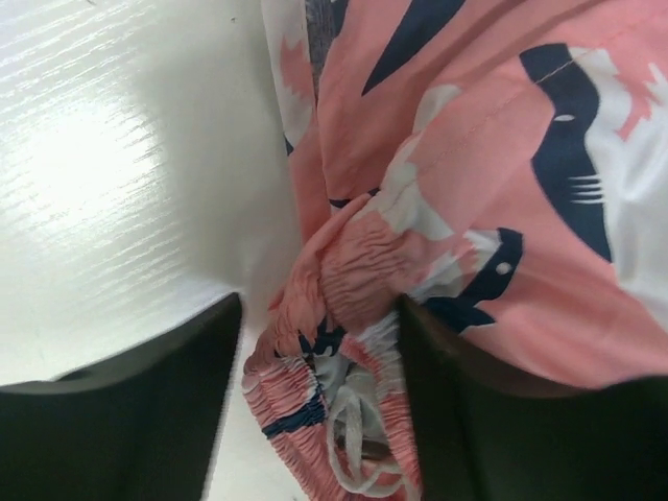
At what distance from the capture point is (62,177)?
12.8 cm

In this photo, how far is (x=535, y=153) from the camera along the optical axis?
13.0cm

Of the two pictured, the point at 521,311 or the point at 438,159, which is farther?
the point at 521,311

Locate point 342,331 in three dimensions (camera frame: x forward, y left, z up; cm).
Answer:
(13.1, -0.3, -2.5)

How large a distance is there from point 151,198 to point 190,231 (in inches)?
0.65

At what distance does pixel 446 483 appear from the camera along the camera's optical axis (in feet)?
0.27

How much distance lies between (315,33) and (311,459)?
140 millimetres

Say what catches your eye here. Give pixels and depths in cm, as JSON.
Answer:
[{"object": "gathered waistband", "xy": [344, 283], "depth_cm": 12.4}]

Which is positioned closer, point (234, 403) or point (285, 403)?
point (285, 403)

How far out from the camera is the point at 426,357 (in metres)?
0.10

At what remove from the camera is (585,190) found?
0.14 m

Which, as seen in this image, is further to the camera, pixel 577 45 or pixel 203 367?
pixel 577 45

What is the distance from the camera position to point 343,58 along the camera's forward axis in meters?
0.12

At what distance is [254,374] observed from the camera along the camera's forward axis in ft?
0.44

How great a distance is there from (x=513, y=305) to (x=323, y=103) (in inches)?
3.68

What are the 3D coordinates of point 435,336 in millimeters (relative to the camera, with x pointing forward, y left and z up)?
(101, -25, -21)

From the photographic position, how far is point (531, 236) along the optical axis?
0.14m

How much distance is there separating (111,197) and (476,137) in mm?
116
